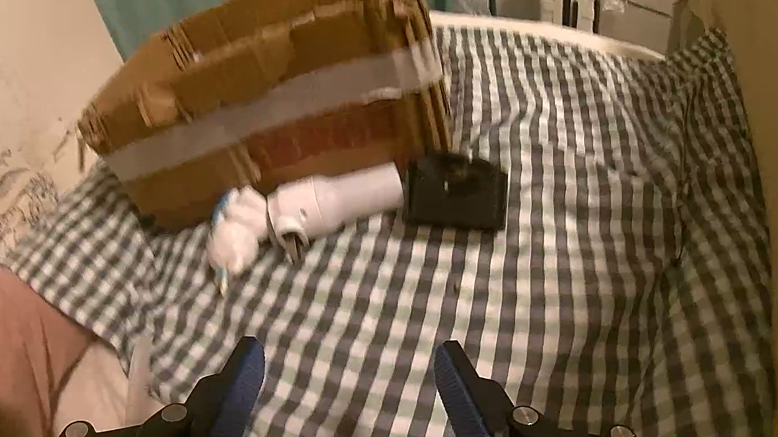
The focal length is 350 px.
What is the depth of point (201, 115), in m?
0.20
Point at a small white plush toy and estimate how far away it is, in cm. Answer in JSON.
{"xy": [237, 233], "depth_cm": 24.2}
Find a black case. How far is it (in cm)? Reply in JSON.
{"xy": [454, 202], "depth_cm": 22.8}
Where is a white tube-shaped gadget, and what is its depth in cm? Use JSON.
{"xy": [337, 205], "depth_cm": 24.8}
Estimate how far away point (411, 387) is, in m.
0.19
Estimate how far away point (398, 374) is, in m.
0.19
